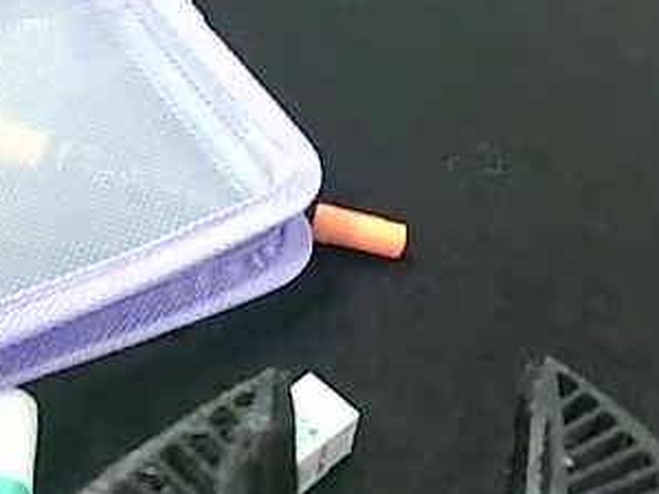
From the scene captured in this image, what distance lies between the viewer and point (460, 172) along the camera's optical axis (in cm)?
29.2

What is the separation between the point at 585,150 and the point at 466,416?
0.108 m

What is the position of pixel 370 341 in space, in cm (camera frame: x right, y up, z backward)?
(1.0, -2.4, -24.9)

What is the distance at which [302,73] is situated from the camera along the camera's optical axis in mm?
309

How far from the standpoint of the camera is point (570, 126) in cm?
31.1

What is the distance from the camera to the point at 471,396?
0.242 metres

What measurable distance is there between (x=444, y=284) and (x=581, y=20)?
5.39 inches

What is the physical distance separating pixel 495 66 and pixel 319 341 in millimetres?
127

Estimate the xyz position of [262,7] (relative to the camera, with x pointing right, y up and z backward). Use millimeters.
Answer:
(-22, 80, -329)

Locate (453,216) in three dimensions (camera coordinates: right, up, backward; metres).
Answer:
(0.035, 0.009, -0.280)

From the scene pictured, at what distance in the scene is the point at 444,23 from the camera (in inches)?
13.22

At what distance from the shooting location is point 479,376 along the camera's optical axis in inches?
9.68

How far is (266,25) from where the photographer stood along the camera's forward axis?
323 mm

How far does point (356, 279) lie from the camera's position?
262mm

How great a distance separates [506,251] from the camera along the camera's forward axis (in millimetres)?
274

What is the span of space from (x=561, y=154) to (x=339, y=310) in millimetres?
95

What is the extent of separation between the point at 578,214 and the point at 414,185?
0.049 m

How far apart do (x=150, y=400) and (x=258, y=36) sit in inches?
5.39
